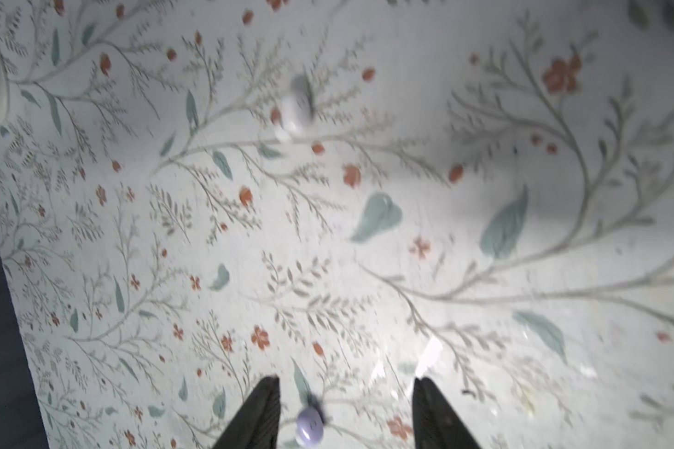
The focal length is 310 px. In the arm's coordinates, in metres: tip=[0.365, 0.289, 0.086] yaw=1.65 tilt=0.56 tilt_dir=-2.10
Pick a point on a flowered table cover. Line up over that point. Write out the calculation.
Flowered table cover: at (523, 225)
Where the gripper would land: (416, 304)
Offset right in the picture ≈ 0.046 m
Offset up in the picture ≈ 0.043 m
Picture right, in the arm's axes = (cos(yaw), sin(yaw)) = (cos(1.65), sin(1.65)) = (-0.079, 0.997)
Picture up, in the arm's axes = (-sin(yaw), cos(yaw)) = (-0.997, -0.079)
Move = offset right × picture right + offset up × picture up = 0.046 × (-0.079, 0.997) + 0.043 × (-0.997, -0.079) = (-0.047, 0.042) m
Target = tip + move = (0.365, 0.289) + (-0.047, 0.042) = (0.318, 0.331) m
Length of the move = √((-0.047)² + 0.042²) = 0.063 m
Lined up before the move (within 0.02 m)? 0.063 ≥ 0.02, so no
